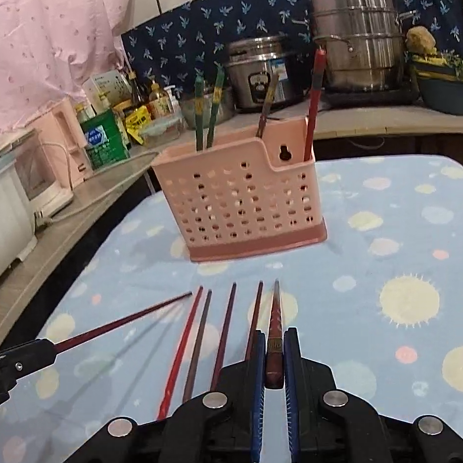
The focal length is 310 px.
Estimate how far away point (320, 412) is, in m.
0.070
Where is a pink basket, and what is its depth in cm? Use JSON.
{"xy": [239, 201], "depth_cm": 35.1}
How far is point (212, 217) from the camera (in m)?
0.367
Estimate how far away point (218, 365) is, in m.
0.271
